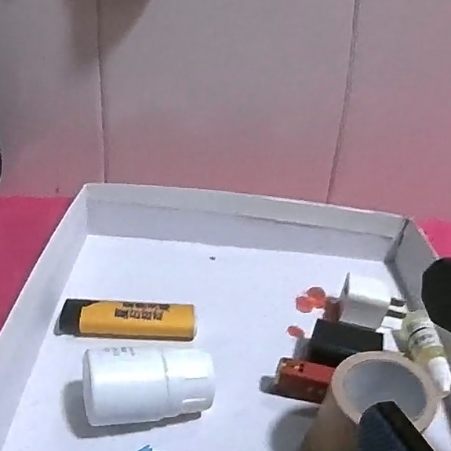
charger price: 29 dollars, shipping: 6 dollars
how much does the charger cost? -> the charger costs 29 dollars.
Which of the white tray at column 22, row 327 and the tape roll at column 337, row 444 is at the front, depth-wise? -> The tape roll.
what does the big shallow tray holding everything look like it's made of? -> white cardboard or paperboard
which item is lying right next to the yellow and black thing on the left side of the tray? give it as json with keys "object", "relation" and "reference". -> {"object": "white plastic bottle-like container", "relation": "next to", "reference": "yellow and black item"}
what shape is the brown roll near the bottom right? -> a hollow ring or short cylinder
